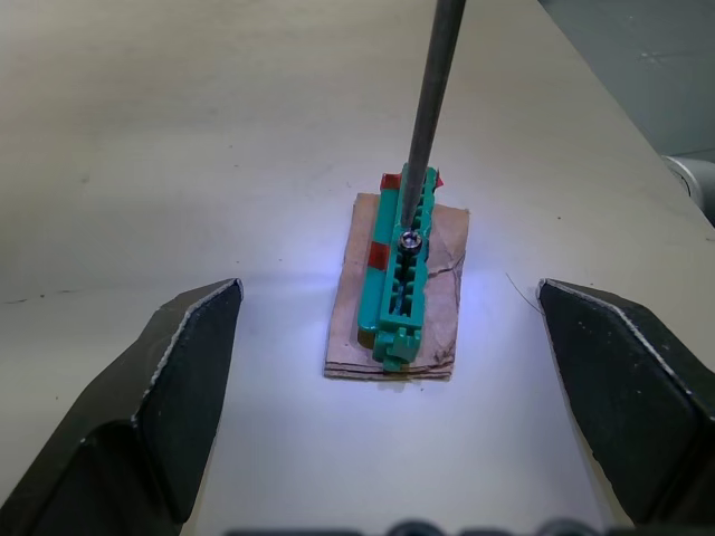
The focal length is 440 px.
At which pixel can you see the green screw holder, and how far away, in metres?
(402, 278), 0.093 metres

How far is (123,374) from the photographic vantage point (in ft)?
0.213

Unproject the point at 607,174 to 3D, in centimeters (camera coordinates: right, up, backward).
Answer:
(7.0, 2.4, -12.1)

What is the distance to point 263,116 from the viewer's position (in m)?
0.138

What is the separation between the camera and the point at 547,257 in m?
0.106

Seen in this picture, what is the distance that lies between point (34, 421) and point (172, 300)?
3.3 centimetres

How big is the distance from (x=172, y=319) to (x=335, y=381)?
34 millimetres

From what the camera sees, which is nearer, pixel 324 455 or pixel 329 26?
pixel 324 455

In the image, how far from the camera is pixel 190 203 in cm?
11.7

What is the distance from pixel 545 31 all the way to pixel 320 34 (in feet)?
0.283

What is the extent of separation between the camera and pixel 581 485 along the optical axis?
77 mm

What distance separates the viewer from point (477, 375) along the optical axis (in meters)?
0.091

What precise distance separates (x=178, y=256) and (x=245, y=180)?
0.029 meters

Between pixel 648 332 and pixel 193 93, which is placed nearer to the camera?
pixel 648 332

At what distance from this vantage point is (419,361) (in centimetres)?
9.1

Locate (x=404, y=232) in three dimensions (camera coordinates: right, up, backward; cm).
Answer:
(1.1, 0.6, -9.2)

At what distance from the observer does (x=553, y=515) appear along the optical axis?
2.92 inches

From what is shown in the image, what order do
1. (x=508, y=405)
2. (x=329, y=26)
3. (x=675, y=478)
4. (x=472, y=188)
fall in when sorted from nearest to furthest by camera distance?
(x=675, y=478)
(x=508, y=405)
(x=472, y=188)
(x=329, y=26)
